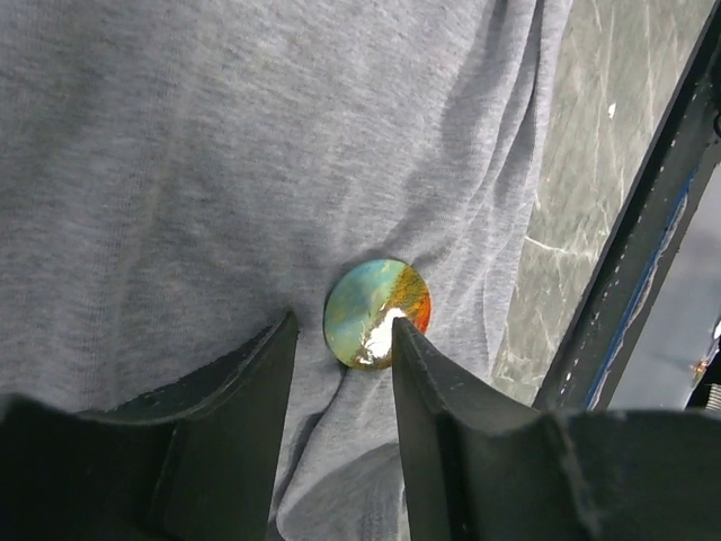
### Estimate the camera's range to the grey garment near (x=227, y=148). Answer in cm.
12.0 cm

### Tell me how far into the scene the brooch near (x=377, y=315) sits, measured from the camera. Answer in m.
0.163 m

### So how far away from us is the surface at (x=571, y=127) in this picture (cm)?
23.3 cm

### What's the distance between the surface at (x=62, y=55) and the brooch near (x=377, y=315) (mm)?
117 mm

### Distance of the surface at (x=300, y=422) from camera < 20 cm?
yes

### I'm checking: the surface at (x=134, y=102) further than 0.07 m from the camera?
yes

